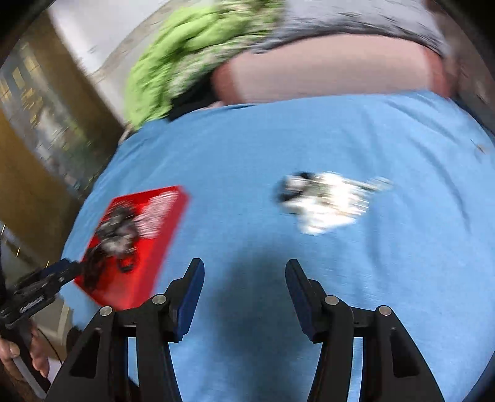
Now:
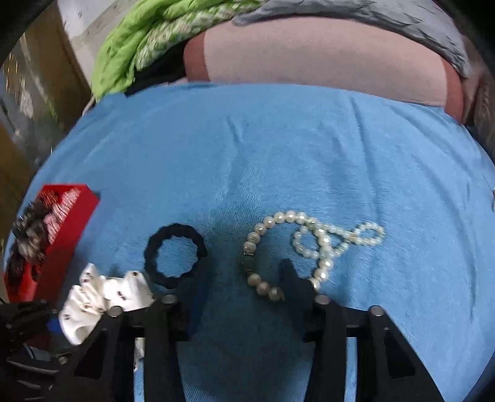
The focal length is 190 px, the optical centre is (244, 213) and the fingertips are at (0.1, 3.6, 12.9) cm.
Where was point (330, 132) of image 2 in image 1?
[347, 131]
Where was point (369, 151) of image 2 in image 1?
[375, 140]
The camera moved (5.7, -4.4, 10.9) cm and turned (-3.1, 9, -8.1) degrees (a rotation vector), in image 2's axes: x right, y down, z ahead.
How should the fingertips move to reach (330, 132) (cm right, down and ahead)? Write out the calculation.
Match in image 1: (347, 131)
Lens distortion: too large to triangulate
Depth by eye ≈ 19.8 cm
Right of the camera ≈ 10.4 cm
Down from the camera ≈ -9.8 cm
Offset = (right, down, depth) − fingertips = (10.4, -9.8, 19.8) − (0.1, 3.6, 12.9) = (10.3, -13.4, 6.9) cm
Between the fingers? no
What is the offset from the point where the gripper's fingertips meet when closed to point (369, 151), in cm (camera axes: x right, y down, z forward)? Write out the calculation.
Match in image 1: (375, 140)
Lens distortion: too large to triangulate
Depth by eye ≈ 17.1 cm
Right of the camera ≈ 14.1 cm
Down from the camera ≈ -6.9 cm
Offset = (right, down, depth) − fingertips = (14.1, -6.9, 17.1) − (0.1, 3.6, 12.9) = (14.0, -10.5, 4.2) cm
Between the fingers? no
